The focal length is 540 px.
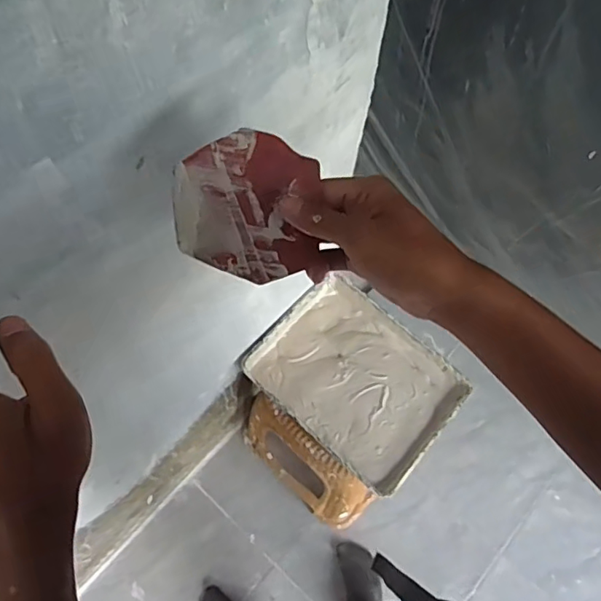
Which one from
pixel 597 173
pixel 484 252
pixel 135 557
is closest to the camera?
pixel 597 173

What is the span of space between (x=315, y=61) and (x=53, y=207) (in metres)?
0.282

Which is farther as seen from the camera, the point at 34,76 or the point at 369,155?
the point at 369,155

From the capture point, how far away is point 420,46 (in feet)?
2.457

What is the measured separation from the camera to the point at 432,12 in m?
0.689

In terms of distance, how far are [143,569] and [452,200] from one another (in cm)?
109.8

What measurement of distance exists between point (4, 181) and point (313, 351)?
77.9 centimetres

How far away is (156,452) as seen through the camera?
1006 millimetres

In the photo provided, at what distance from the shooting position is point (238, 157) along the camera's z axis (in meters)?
0.354

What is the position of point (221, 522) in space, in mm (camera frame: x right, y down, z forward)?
(-200, 558, 1357)

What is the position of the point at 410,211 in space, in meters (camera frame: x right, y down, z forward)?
(0.069, -0.056, 0.345)

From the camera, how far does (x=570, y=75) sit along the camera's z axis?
23.64 inches

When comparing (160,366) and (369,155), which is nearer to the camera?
(160,366)

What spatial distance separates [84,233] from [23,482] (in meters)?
0.217

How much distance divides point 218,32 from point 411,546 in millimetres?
1288

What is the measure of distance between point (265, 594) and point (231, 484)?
27.1 centimetres

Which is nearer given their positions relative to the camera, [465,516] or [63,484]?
[63,484]

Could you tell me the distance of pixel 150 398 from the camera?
2.664ft

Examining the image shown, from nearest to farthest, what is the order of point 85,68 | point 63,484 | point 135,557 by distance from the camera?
point 63,484
point 85,68
point 135,557

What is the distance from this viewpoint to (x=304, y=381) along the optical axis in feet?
3.389

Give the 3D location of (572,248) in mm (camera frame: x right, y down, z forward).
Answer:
(408, -78, 822)

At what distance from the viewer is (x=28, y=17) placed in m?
0.279

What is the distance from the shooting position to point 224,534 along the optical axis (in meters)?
1.345
